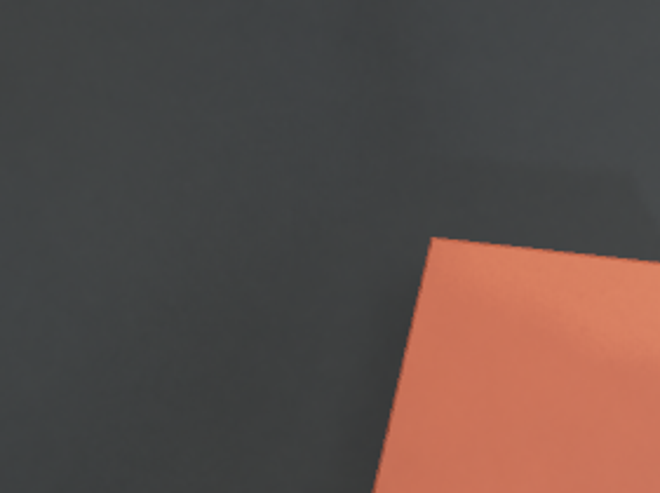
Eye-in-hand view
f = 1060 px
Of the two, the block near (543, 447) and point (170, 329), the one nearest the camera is the block near (543, 447).
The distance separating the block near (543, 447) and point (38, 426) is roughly 141 millimeters.
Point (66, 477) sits 263 millimeters from the camera.
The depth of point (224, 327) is 262 millimeters.
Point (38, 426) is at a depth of 271 millimeters.
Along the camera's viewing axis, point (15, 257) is 293 millimeters out.
